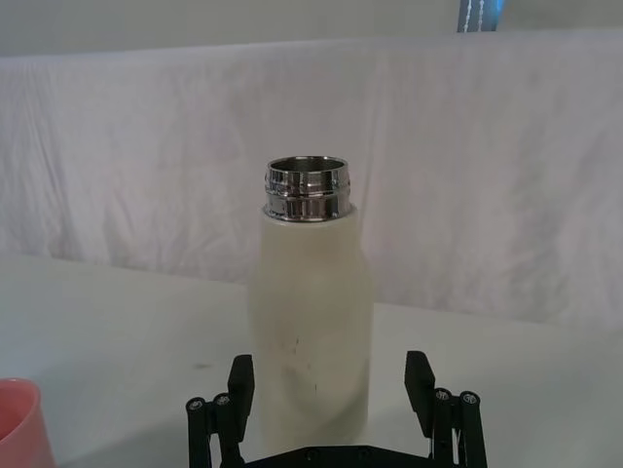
Q: How far is the thermos located at <310, 323> located from pixel <475, 236>? (Unit: m)
A: 0.375
Q: How far is pixel <246, 201> from pixel <554, 121>? (Unit: m)
A: 0.395
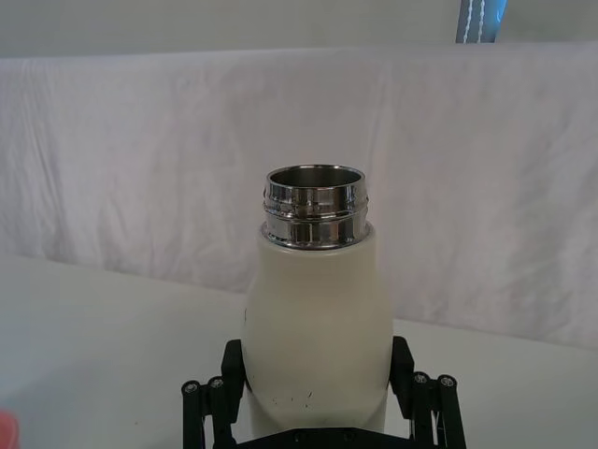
Q: How far is the thermos located at <317, 310> located from pixel <265, 382>? (Unit: m)
A: 0.039
Q: How far is pixel <106, 96> from pixel <324, 253>? (Unit: m)
A: 0.538
